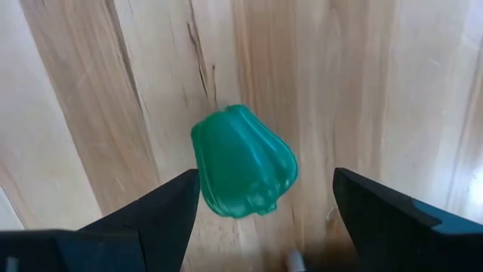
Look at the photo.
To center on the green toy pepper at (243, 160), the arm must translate left.
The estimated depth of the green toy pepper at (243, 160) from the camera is 109 mm.
